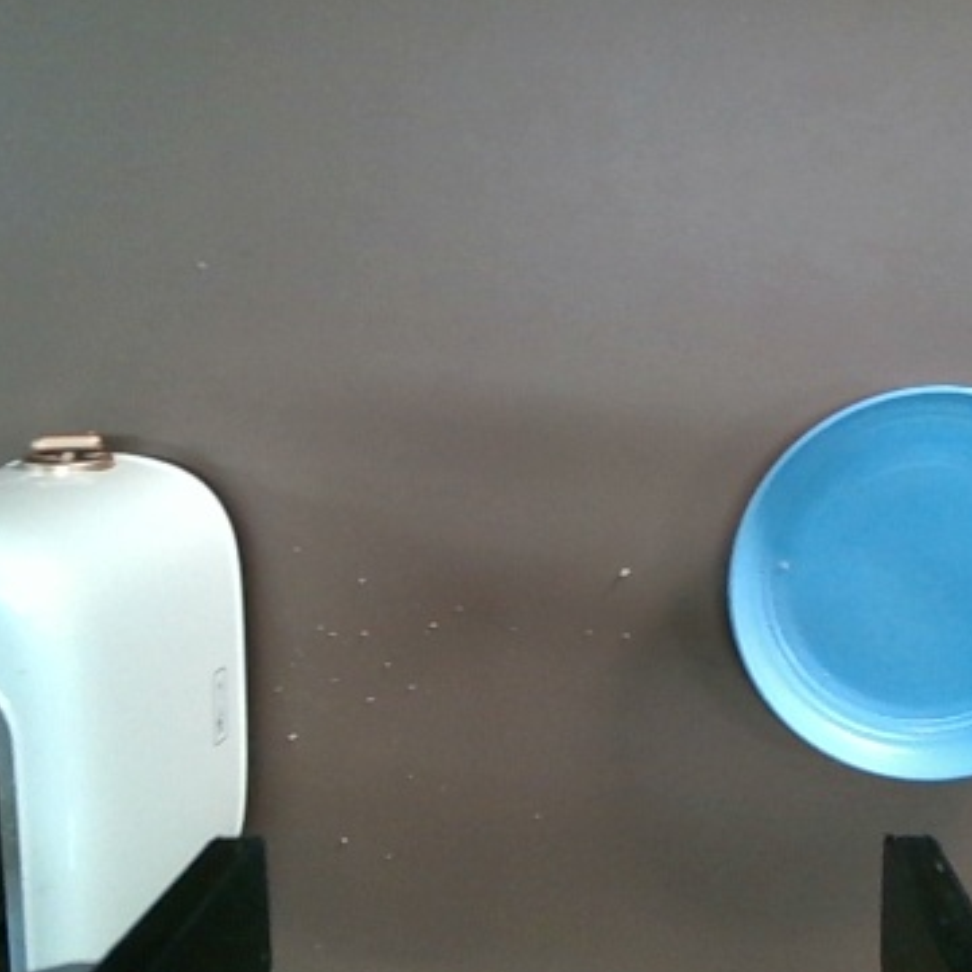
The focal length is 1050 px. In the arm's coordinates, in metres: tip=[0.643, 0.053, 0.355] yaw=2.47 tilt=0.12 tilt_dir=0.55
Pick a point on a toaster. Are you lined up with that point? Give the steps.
Toaster: pixel (28, 669)
Where the gripper would land: (652, 445)
Gap right in the image: about -0.223 m
Gap up in the image: about -0.048 m
Image right, in the arm's axes = (cos(yaw), sin(yaw)) = (cos(2.47), sin(2.47)) = (-0.783, 0.622)
Image up, in the arm's axes = (-sin(yaw), cos(yaw)) = (-0.622, -0.783)
Move = gap right * image right + gap up * image up = -0.223 * (-0.783, 0.622) + (-0.048) * (-0.622, -0.783) = (0.204, -0.101) m
New position = tip + move = (0.643, 0.053) + (0.204, -0.101) = (0.847, -0.048) m
Distance to move = sqrt(0.204^2 + (-0.101)^2) = 0.228 m
Lined up (within 0.02 m)? 0.228 >= 0.02, so no
